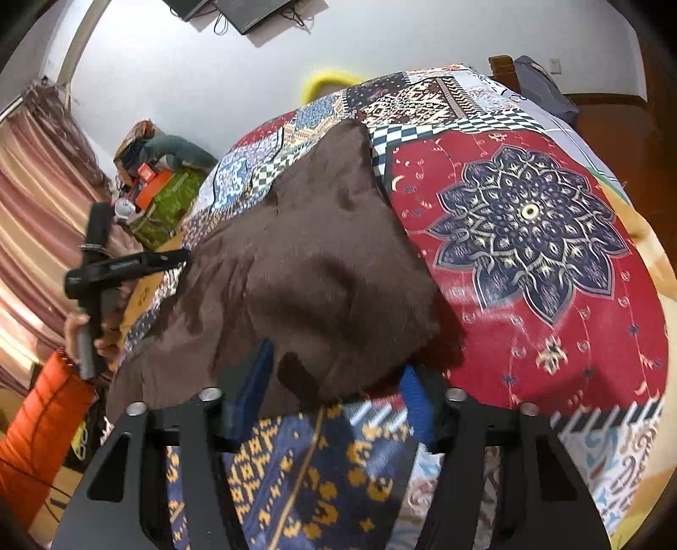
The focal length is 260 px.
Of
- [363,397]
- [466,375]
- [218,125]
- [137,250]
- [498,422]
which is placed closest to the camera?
[498,422]

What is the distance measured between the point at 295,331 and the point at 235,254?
0.435ft

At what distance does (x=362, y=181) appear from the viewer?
179 millimetres

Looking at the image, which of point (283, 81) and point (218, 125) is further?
point (218, 125)

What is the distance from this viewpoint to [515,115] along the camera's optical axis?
18.2 cm

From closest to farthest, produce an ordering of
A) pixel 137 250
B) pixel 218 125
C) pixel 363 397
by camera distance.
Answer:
pixel 363 397, pixel 218 125, pixel 137 250

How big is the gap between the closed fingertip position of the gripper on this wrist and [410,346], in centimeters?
4.3

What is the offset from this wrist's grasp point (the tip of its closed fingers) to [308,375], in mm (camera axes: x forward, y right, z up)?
(1, -13, -13)

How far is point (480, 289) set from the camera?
0.336 ft

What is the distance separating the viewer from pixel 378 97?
1.358ft

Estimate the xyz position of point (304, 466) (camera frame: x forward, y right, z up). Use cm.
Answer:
(10.9, -1.4, -9.4)

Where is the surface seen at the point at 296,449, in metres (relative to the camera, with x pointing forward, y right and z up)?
(0.117, -0.018, -0.089)

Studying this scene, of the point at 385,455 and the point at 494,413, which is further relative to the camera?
the point at 385,455

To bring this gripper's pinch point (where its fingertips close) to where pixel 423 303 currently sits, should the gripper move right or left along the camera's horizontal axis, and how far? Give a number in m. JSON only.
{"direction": "right", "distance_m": 0.037}

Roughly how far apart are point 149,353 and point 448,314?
0.27 metres

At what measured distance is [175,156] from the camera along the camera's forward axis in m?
1.28

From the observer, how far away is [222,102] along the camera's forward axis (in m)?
1.13

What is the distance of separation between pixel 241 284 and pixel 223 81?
57.13 inches

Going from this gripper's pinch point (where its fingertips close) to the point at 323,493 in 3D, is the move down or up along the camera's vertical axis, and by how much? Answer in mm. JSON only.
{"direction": "down", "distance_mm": 65}

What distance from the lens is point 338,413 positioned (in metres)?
0.12

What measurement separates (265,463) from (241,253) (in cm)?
17.7

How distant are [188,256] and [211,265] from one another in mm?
76

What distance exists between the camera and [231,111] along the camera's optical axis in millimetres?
1183

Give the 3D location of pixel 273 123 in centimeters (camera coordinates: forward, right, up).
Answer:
(61.5, -15.9, 43.4)

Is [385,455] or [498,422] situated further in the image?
[385,455]

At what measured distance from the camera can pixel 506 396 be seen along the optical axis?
0.08m

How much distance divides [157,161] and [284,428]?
1719 millimetres
